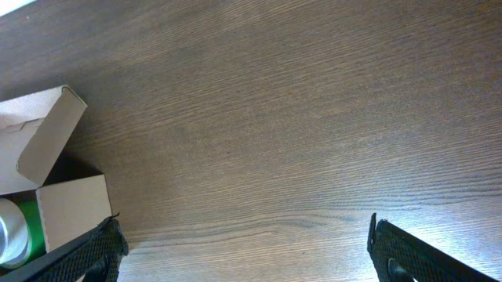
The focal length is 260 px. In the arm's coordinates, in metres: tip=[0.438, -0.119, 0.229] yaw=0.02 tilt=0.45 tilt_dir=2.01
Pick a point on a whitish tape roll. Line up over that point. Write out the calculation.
Whitish tape roll: pixel (12, 245)
Spot straight below the gripper: (285, 164)
Offset right in the image ≈ -0.358 m
Offset up in the image ≈ -0.114 m
Image right, in the arm's axes = (cos(yaw), sin(yaw)) = (cos(0.02), sin(0.02)) = (1.000, 0.020)
Image up, in the arm's axes = (-sin(yaw), cos(yaw)) = (-0.020, 1.000)
Move = offset right × image right + offset up × image up = -0.358 × (1.000, 0.020) + (-0.114) × (-0.020, 1.000) = (-0.356, -0.121) m
New position = tip + move = (0.438, -0.119) + (-0.356, -0.121) = (0.082, -0.240) m
Length of the move = √((-0.356)² + (-0.121)²) = 0.376 m
Lined up before the move (within 0.02 m)? 0.376 ≥ 0.02, so no
